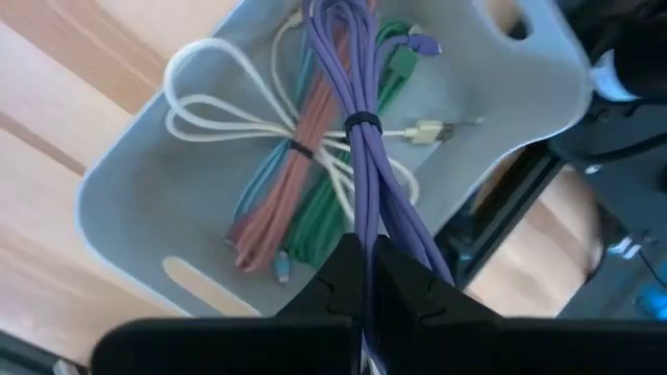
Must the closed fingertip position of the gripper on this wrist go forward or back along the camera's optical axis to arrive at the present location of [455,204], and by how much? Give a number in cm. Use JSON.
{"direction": "forward", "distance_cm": 7.6}

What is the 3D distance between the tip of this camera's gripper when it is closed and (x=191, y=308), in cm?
8.8

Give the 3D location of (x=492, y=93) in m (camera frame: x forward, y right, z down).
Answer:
(0.208, 0.095, -0.059)

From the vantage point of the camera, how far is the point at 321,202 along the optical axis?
21.1cm

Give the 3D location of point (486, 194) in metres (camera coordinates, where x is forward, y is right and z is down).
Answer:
(0.252, 0.111, 0.003)

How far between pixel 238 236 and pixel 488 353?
17.9 cm

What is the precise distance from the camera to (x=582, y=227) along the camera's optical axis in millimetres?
290

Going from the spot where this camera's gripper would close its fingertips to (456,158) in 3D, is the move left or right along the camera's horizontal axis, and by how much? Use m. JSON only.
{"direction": "right", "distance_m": 0.064}

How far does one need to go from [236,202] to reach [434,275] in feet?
0.51

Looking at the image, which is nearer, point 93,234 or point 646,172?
point 93,234

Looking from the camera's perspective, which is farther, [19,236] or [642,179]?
[642,179]

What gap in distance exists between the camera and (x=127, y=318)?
8.70 inches

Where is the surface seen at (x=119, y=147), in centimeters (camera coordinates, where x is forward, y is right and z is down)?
(12.8, -8.1, -1.6)

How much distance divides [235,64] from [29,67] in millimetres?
103

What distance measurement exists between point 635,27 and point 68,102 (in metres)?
0.30

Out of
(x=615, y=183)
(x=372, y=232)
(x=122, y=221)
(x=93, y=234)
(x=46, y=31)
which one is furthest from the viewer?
(x=615, y=183)

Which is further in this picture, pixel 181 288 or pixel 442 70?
pixel 442 70

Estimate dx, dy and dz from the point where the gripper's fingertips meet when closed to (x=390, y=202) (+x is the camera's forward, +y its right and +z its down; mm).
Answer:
(1, 7, -14)

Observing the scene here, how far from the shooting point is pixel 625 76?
0.18 metres

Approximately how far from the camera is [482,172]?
7.38 inches

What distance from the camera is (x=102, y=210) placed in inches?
5.19

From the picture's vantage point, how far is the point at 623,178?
0.25 m

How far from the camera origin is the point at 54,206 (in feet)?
0.64

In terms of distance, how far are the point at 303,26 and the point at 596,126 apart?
0.20 metres

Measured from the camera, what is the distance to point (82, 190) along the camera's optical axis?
12.2cm

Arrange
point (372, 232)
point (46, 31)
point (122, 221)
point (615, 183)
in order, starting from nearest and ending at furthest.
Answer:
point (372, 232) → point (122, 221) → point (46, 31) → point (615, 183)

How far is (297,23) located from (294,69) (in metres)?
0.03
